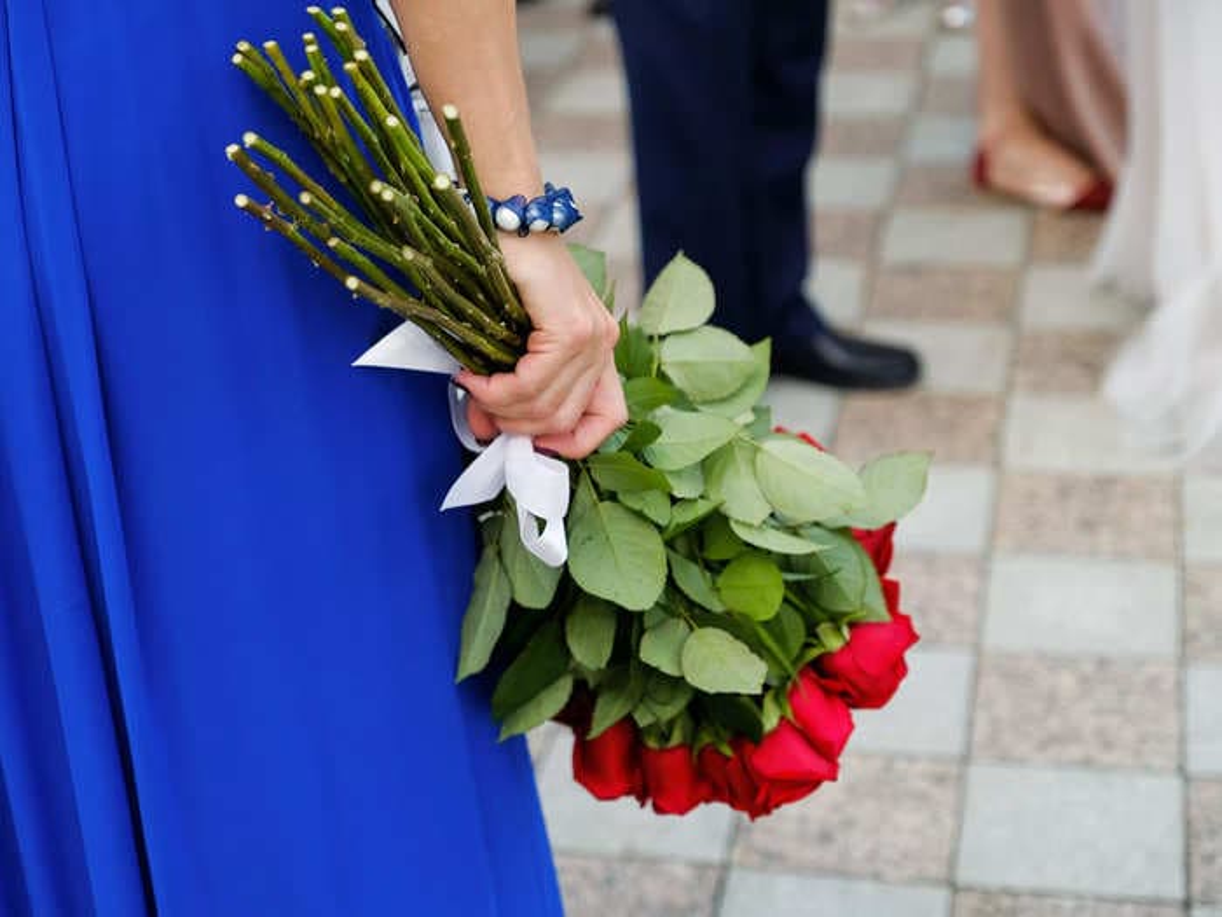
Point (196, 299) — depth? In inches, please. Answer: 65.1 inches
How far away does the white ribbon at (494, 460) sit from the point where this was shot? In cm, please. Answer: 173.8 centimetres
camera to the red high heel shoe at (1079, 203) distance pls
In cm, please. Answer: 348.9 centimetres
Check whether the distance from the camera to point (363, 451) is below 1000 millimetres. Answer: Nope
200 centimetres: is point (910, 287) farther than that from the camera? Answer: Yep
